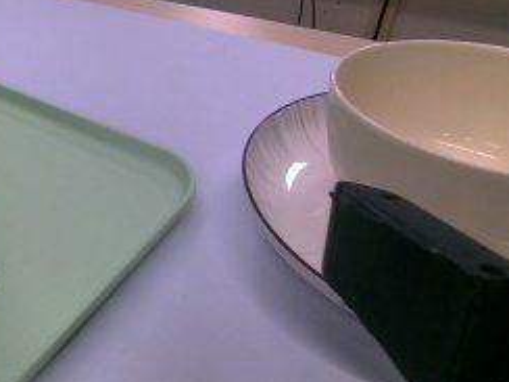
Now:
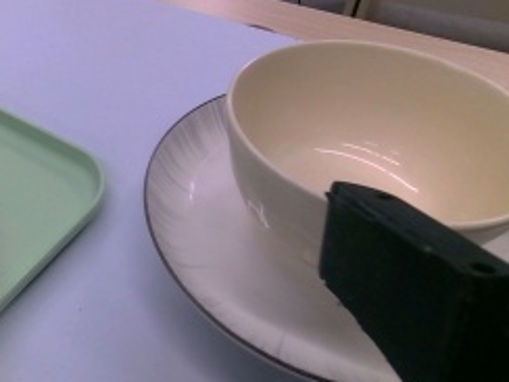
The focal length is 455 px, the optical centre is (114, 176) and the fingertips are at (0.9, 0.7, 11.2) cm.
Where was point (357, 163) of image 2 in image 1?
[450, 159]
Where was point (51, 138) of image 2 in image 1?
[131, 140]
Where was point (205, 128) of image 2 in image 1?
[286, 129]
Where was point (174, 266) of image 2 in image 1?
[285, 254]
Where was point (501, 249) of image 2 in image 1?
out of view
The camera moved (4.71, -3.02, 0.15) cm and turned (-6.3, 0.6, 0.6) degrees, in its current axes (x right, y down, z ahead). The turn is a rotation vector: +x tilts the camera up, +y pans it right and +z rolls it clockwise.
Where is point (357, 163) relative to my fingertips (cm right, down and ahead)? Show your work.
In image 1: (450, 159)
Lens distortion: small
Corrected for the turn = (450, 159) rotated by (6.3, -0.6, -0.6) degrees = (446, 105)
Parallax in x = 446 - 357 = 89 px
Pixels from centre = 446 - 114 = 332 px
Depth = (focal length * move right - pixels from centre * move ahead) / parallax = (455 * 4.71 - 332 * 0.15) / 89 = (2143.05 - 49.8) / 89 = 2093.25 / 89 = 23.5 cm
Right of the camera ~ 12.7 cm
Down from the camera ~ -0.7 cm
From the fingertips = (right, down, depth) - fingertips = (12.7, -0.7, 23.5) - (0.9, 0.7, 11.2) = (11.8, -1.4, 12.3) cm
Would closing now pinch that exact spot? no
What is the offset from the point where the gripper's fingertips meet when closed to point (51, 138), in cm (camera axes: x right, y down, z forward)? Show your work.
In image 1: (131, 140)
Lens distortion: small
Corrected for the turn = (131, 140) rotated by (6.3, -0.6, -0.6) degrees = (126, 89)
Parallax in x = 126 - 51 = 75 px
Pixels from centre = 126 - 114 = 12 px
Depth = (focal length * move right - pixels from centre * move ahead) / parallax = (455 * 4.71 - 12 * 0.15) / 75 = (2143.05 - 1.8) / 75 = 2141.25 / 75 = 28.6 cm
Right of the camera = (x - centre x) * depth / focal length = (51 - 114) * 28.6 / 455 = -4.0 cm
Down from the camera = (y - centre y) * depth / focal length = (138 - 176) * 28.6 / 455 = -2.4 cm
From the fingertips = (right, down, depth) - fingertips = (-4.0, -2.4, 28.6) - (0.9, 0.7, 11.2) = (-4.9, -3.1, 17.4) cm
Would closing now pinch that exact spot? no
